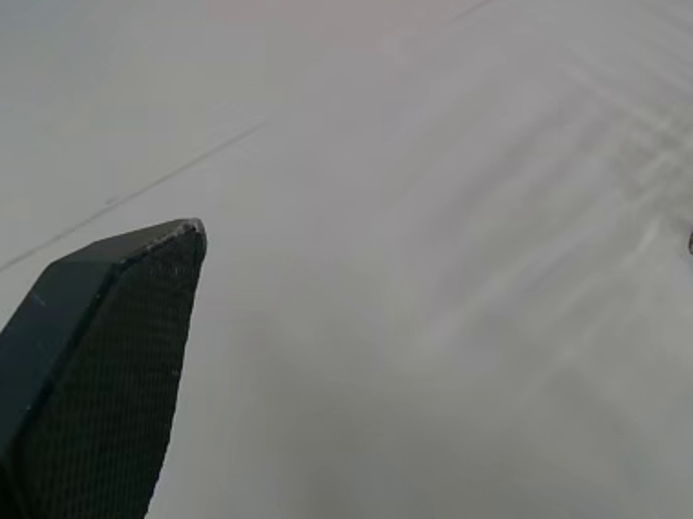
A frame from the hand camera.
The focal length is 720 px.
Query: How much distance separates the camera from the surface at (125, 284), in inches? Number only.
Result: 3.0
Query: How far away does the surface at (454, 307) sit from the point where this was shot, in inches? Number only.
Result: 9.2
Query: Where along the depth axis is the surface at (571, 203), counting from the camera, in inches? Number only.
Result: 10.3
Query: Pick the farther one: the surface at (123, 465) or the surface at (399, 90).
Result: surface at (399, 90)
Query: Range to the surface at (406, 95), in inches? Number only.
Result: 11.5
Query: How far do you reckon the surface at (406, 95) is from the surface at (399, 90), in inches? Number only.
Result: 0.2
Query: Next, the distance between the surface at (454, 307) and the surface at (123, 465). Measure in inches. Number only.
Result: 6.6
